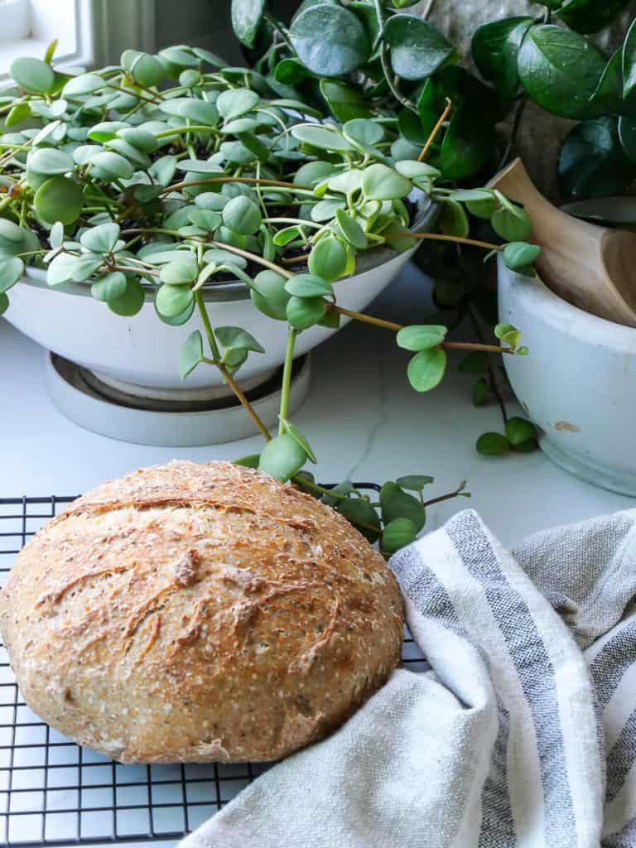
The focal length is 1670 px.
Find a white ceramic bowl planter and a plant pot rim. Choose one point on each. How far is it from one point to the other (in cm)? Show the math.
White ceramic bowl planter: at (161, 342), depth ≈ 110.5 cm
Plant pot rim: at (239, 287), depth ≈ 107.6 cm
Gap in the image plane ≈ 6.3 cm
Depth gap = 110.5 − 107.6 = 2.9 cm
Distance = √(gap in the image plane² + depth gap²) = √(6.3² + 2.9²) = 6.9 cm
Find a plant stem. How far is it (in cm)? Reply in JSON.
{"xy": [401, 326], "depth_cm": 108.6}
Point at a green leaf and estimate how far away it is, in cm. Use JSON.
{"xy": [561, 71], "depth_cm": 109.7}
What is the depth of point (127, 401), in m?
1.21
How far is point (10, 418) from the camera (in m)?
1.23
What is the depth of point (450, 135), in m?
1.16
